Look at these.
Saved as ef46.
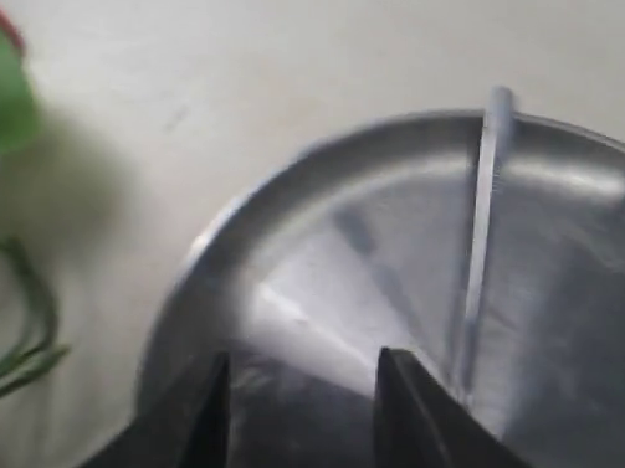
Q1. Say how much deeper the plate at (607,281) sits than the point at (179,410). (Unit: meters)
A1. 0.146 metres

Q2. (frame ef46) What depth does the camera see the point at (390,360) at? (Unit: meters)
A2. 0.110 metres

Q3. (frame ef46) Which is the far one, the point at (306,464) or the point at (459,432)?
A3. the point at (306,464)

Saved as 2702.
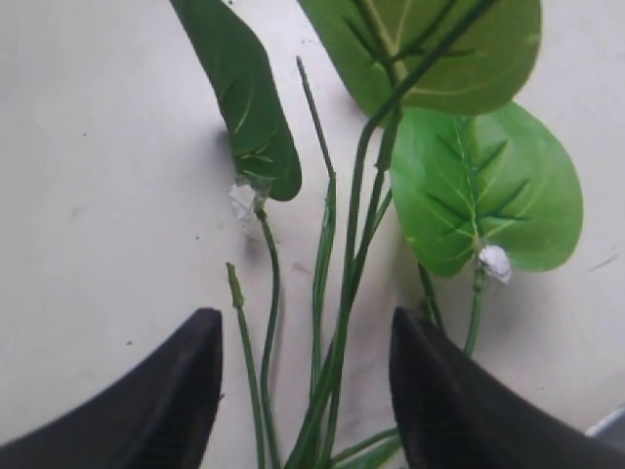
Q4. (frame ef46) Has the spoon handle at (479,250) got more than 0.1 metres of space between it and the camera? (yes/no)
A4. yes

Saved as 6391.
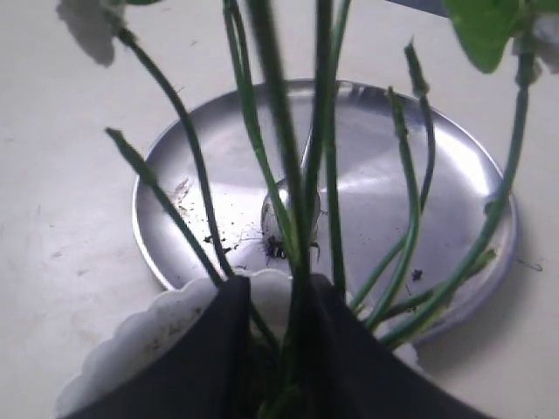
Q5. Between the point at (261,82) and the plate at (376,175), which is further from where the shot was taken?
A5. the point at (261,82)

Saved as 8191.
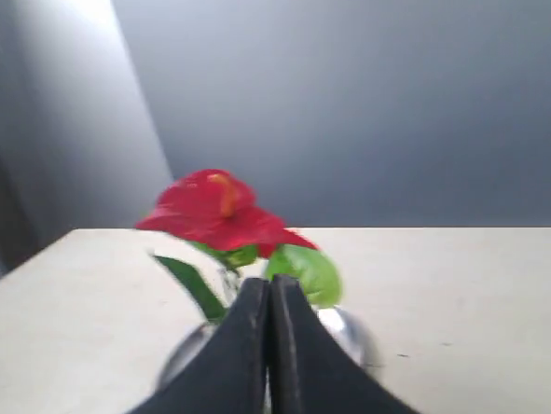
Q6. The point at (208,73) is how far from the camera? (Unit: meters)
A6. 0.965 metres

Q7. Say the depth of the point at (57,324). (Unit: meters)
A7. 0.815 metres

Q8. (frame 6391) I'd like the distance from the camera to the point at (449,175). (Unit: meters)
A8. 0.316 metres

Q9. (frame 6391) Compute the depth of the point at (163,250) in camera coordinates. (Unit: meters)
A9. 0.265 metres

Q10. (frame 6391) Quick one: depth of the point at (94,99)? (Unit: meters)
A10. 0.394 metres

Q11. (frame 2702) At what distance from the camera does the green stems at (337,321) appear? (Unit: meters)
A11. 0.222 metres

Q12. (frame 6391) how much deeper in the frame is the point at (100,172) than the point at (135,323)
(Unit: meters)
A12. 0.174 metres

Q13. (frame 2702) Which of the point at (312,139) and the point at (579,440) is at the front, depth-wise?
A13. the point at (579,440)

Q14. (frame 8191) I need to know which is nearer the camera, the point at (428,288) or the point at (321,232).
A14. the point at (428,288)

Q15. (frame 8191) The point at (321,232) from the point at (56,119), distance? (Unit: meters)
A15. 0.861 metres

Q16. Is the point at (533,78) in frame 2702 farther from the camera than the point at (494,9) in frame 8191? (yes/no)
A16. no

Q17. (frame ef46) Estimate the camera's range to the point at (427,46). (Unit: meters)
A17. 0.271 metres

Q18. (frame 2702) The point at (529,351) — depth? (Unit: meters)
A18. 0.221 metres

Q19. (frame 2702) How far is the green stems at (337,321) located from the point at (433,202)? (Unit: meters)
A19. 0.076 metres

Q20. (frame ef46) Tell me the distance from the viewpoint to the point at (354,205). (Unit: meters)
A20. 0.246 metres

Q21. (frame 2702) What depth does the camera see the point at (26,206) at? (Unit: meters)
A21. 0.233 metres

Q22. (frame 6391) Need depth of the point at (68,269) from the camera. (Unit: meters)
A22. 0.267 metres

